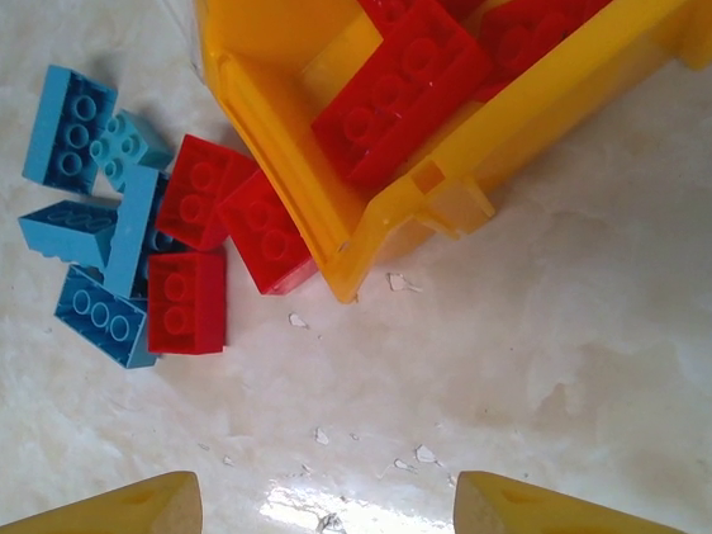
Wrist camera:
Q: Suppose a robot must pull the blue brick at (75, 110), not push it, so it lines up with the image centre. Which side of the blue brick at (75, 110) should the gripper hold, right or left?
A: right
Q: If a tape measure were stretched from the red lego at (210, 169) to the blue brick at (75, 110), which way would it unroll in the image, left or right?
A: left
